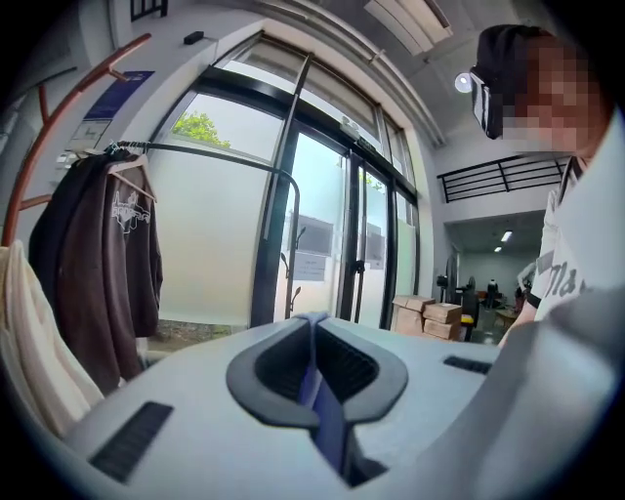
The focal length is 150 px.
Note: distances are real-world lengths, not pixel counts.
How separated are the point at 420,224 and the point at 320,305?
2.394 metres

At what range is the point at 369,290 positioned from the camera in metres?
1.553

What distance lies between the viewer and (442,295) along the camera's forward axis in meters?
1.753

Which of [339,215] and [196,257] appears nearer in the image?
[196,257]

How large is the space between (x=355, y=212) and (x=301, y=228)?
64.4cm

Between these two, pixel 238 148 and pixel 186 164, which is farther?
pixel 238 148

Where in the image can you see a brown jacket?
[99, 265]

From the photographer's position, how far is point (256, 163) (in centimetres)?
60.1

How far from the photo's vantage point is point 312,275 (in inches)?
46.62

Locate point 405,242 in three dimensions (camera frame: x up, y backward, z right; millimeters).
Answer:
(50, -2103, 1518)

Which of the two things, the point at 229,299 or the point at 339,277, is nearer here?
the point at 229,299

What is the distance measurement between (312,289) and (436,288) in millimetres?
2300

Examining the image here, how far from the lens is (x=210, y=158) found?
841 mm

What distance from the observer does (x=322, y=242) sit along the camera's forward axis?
1.260 metres

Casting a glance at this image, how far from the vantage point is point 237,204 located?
3.074 ft

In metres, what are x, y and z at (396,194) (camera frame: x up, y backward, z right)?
(0.805, -2.062, 1.368)

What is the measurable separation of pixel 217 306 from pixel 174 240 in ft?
1.623

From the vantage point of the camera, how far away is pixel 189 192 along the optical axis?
77.0 centimetres
